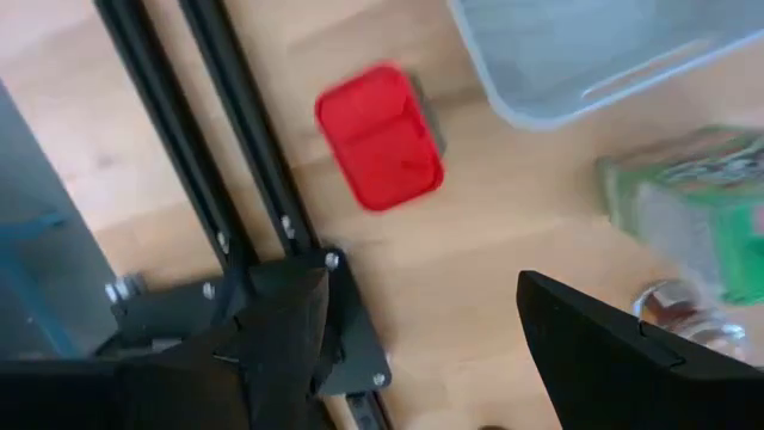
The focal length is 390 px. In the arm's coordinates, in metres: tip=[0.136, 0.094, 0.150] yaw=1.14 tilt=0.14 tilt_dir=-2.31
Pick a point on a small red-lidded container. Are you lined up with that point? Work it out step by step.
Small red-lidded container: at (380, 137)
Spot straight below the gripper: (432, 173)
Error right in the picture: about -0.024 m
Error up in the picture: about 0.032 m
Picture right, in the arm's axes = (cos(yaw), sin(yaw)) = (cos(1.14), sin(1.14)) = (0.418, 0.909)
Picture up, in the arm's axes = (-sin(yaw), cos(yaw)) = (-0.909, 0.418)
Move = error right * picture right + error up * picture up = -0.024 * (0.418, 0.909) + 0.032 * (-0.909, 0.418) = (-0.039, -0.008) m
Target = tip + move = (0.136, 0.094) + (-0.039, -0.008) = (0.097, 0.086) m
Length of the move = sqrt((-0.039)^2 + (-0.008)^2) = 0.040 m
Lined up (within 0.02 m)? 0.040 >= 0.02, so no
